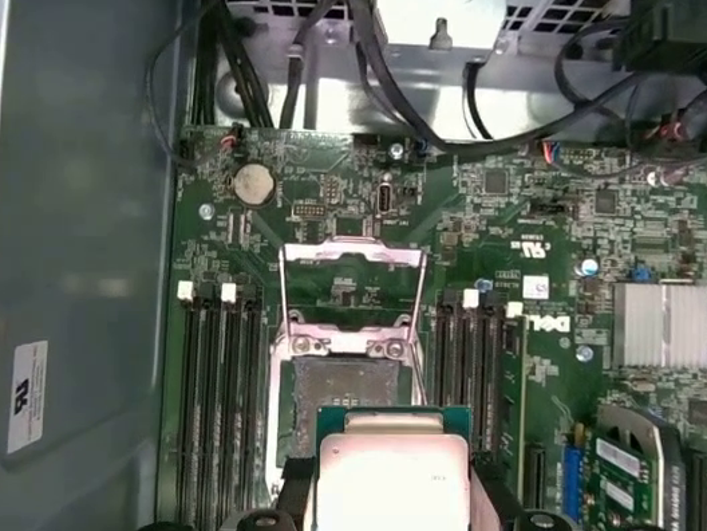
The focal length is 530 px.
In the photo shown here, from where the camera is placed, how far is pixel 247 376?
0.860ft

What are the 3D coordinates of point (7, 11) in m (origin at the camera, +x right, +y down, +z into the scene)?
(-0.080, -0.058, 0.122)

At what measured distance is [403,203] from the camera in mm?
271

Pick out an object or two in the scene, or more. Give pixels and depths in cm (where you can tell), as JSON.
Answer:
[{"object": "cpu cover", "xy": [351, 254]}, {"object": "green motherboard", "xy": [339, 197], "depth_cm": 27.1}]

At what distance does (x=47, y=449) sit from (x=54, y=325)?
0.128 ft

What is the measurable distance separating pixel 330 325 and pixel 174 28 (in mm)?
166

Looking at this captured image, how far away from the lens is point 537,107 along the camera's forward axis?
0.288 m

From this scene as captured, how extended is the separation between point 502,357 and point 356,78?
0.543 feet

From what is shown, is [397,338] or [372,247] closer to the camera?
[372,247]

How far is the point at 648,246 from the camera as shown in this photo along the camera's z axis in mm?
272

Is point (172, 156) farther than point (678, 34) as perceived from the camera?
Yes

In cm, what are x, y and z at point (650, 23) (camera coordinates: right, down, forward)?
(11.6, -9.5, 20.4)

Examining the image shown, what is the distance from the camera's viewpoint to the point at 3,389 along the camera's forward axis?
5.64 inches

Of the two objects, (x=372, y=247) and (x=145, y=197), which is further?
(x=145, y=197)

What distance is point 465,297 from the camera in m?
0.250

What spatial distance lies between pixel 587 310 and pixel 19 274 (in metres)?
0.245

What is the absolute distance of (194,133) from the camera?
271mm

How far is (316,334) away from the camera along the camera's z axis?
261 millimetres
